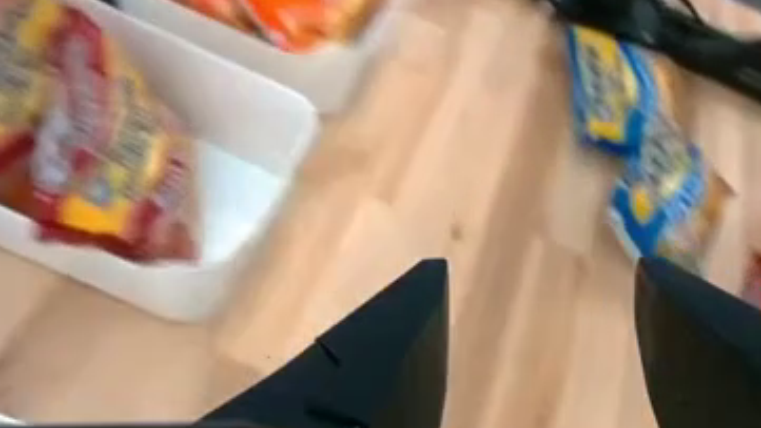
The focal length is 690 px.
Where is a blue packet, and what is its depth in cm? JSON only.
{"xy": [620, 93], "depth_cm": 60.7}
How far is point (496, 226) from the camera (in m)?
0.52
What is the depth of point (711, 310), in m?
0.08
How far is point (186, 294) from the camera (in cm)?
36.4
